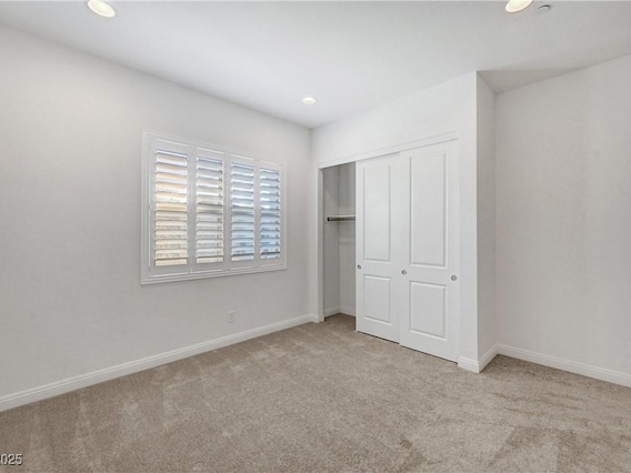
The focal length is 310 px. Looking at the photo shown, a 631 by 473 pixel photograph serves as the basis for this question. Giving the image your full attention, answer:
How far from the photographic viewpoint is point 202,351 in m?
3.35

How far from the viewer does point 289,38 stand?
7.91 ft

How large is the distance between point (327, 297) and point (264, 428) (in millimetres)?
2814

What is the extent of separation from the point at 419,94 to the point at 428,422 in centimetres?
304

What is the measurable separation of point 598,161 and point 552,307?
1.39 metres

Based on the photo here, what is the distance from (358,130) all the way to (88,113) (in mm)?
2799

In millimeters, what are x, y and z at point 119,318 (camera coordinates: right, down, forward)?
(-1775, 740, 2797)

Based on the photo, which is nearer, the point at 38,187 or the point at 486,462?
the point at 486,462

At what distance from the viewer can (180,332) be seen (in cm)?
320

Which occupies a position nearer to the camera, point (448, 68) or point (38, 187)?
point (38, 187)

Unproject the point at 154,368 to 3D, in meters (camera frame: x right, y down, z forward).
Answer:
(-1.55, 1.27, 2.98)

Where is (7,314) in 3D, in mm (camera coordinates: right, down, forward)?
(-2277, 579, 2282)

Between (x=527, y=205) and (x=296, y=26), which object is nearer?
(x=296, y=26)

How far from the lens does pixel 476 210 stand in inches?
114

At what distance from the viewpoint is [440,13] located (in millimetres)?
2139

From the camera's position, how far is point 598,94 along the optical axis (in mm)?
2746

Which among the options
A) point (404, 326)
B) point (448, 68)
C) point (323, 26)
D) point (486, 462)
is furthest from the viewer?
point (404, 326)

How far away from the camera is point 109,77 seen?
2.75 m

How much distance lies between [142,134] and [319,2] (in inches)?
78.1

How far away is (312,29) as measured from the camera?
230 centimetres

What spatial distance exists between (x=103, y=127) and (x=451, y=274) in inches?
139

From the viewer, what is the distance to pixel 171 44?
2517 millimetres

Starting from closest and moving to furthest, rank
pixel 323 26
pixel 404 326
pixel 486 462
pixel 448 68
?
pixel 486 462 < pixel 323 26 < pixel 448 68 < pixel 404 326
